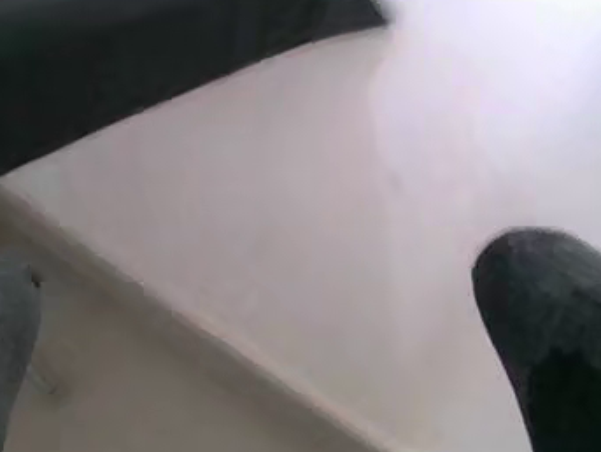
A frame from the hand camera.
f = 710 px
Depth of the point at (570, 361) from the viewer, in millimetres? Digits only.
84
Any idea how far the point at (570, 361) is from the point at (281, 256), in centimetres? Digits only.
80.3
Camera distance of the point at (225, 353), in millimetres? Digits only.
1028
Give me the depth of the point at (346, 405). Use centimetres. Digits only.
94.0
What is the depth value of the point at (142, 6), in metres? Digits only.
0.471
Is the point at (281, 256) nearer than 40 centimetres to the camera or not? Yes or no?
no
